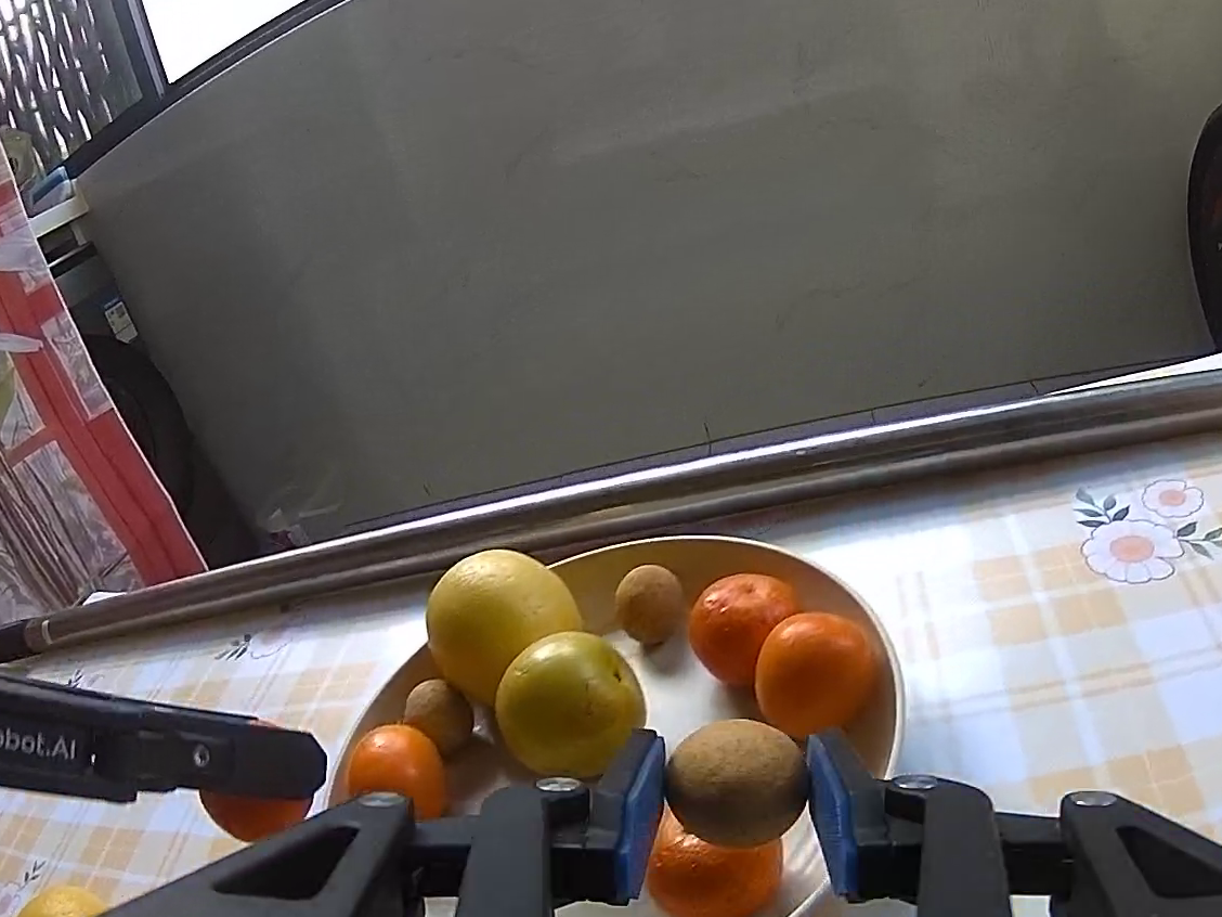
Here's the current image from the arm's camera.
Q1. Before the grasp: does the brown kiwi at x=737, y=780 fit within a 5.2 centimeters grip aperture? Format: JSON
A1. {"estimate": true}

